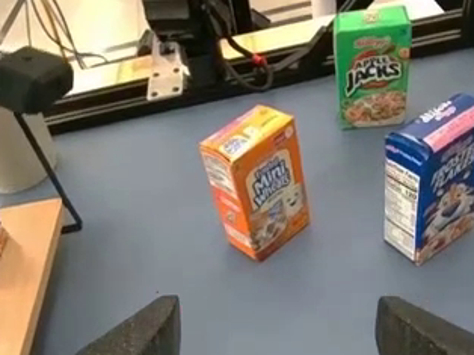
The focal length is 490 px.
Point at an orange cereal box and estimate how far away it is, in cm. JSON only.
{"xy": [249, 153], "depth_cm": 38.3}
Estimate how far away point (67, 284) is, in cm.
48.3
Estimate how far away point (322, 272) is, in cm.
43.6
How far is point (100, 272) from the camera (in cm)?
48.5
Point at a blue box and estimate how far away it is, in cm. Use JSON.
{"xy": [437, 150], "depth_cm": 34.0}
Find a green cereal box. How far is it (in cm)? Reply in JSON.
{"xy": [373, 30], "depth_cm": 47.9}
